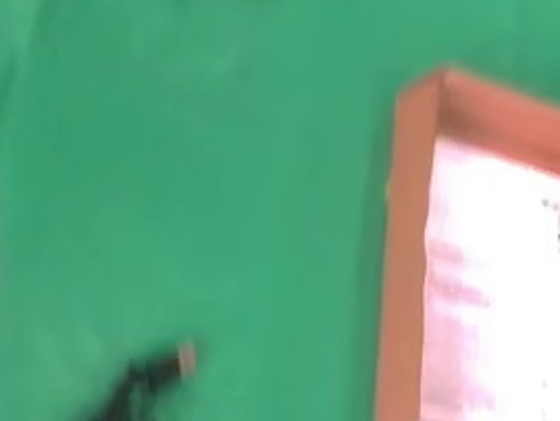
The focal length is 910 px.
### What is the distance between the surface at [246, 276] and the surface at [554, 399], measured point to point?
about 8.5 in

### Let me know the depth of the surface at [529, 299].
about 23.3 in

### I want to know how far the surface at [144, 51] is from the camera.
about 20.2 in

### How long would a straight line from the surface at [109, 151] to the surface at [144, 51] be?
about 2.6 in

